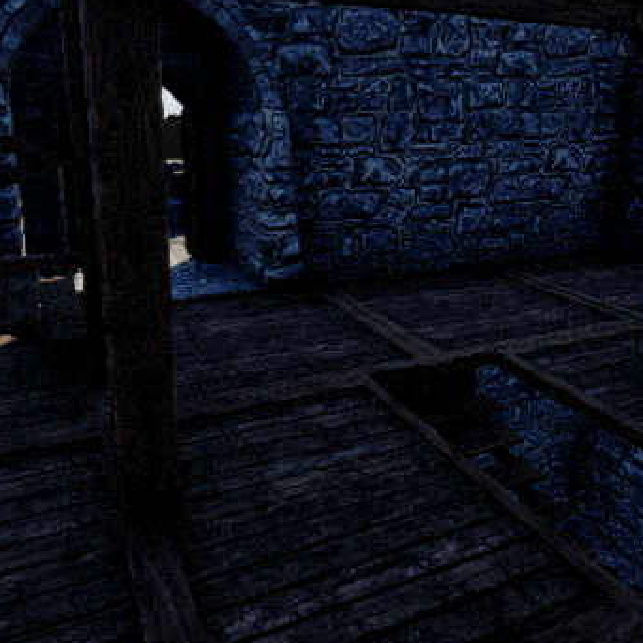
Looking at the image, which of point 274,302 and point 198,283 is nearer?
point 274,302

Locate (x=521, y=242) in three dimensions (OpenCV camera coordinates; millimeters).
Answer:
(3306, -1335, 9857)

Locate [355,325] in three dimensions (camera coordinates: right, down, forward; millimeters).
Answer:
(396, 20, 7032)

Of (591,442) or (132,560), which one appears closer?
(132,560)

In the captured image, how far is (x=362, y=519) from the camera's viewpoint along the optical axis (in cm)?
384

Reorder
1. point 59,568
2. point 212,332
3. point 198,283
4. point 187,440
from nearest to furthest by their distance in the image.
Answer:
point 59,568 → point 187,440 → point 212,332 → point 198,283

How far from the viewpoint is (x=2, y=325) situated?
4909 mm

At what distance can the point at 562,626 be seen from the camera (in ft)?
10.1

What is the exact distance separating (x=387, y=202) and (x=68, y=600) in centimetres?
658

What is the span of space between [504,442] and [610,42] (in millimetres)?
7118

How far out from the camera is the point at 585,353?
6359 millimetres

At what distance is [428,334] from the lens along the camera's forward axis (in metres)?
6.79

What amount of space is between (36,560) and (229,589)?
1101 millimetres

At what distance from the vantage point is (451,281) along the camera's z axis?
881cm

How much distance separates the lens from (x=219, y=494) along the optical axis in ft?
13.3

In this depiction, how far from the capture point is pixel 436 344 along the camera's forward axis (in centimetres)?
653

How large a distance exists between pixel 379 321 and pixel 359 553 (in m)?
3.77

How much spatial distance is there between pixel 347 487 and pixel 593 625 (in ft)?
5.26

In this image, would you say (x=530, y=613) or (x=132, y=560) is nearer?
(x=530, y=613)

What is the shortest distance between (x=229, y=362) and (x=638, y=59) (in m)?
8.52

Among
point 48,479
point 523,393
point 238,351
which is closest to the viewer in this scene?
point 48,479

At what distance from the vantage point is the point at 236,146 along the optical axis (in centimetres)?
829

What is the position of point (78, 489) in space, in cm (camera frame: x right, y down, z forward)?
(-158, 108, 408)
